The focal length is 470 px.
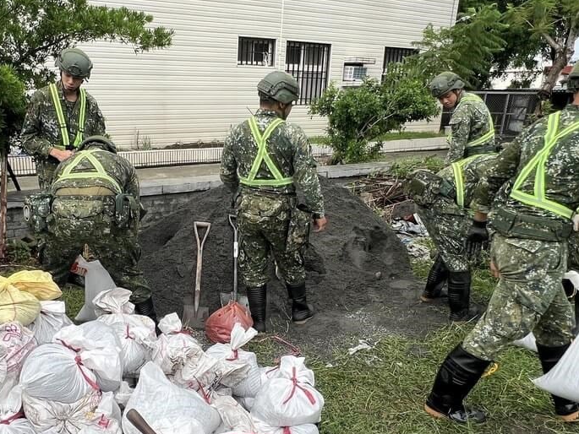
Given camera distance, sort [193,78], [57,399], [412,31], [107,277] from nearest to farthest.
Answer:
[57,399]
[107,277]
[193,78]
[412,31]

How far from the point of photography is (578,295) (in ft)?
12.5

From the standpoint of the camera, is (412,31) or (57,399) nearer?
(57,399)

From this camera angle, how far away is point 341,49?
11.9 metres

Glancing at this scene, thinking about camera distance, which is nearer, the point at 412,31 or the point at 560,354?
the point at 560,354

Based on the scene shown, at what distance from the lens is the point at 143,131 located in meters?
9.74

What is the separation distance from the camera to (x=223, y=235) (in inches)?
175

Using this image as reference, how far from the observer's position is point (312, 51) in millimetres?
11605

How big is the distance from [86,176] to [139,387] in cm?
140

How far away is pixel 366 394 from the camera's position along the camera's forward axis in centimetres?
294

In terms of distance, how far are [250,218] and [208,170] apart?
233 inches

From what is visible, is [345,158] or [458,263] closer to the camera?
[458,263]

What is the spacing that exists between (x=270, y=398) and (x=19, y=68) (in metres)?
3.59

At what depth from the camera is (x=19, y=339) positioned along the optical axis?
2.18 metres

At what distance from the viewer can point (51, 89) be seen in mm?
3526

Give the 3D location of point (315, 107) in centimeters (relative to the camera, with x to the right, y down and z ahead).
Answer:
(40, -171, 717)

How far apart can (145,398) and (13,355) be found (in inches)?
25.4

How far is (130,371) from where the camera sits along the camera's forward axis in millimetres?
2517

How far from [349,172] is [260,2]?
232 inches

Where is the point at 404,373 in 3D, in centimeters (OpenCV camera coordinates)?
(75, 102, 317)

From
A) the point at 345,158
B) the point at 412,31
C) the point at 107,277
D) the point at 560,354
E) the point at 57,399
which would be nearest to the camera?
the point at 57,399

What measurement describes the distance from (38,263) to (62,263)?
125cm

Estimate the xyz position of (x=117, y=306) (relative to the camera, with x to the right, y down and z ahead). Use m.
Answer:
(-1.04, 0.54, 2.84)
